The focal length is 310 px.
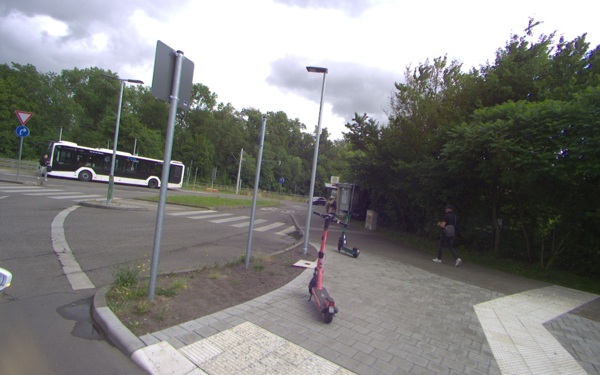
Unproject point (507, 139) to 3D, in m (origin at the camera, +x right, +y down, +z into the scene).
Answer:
(5.92, -1.55, 8.87)

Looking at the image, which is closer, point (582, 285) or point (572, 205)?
point (582, 285)

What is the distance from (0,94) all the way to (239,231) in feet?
222

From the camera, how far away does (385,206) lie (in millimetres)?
21280

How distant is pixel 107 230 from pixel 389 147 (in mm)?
12433

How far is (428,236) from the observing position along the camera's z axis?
58.0 ft

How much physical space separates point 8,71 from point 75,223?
78.9m

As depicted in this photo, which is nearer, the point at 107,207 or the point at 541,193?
the point at 541,193

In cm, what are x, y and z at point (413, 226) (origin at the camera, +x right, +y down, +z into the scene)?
(667, 175, 1827)

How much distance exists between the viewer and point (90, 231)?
7.83 meters

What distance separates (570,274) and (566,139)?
419 cm

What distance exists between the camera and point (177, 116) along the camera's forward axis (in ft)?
11.9

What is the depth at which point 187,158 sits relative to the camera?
3043 inches

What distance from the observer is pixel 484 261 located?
10.5 m

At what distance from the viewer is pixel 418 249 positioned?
13006mm

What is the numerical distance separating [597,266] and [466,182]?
4403 mm

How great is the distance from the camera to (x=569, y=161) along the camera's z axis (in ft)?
26.0

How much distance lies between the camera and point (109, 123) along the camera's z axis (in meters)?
50.0

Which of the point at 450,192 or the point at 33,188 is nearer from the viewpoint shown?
the point at 450,192

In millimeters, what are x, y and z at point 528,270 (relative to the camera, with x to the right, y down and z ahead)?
(6896, 2191, 9376)

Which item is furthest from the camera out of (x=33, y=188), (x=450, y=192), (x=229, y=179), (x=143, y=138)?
(x=229, y=179)

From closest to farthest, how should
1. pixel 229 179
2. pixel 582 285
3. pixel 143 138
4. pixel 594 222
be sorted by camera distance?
1. pixel 582 285
2. pixel 594 222
3. pixel 143 138
4. pixel 229 179

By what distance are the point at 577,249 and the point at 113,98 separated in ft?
265
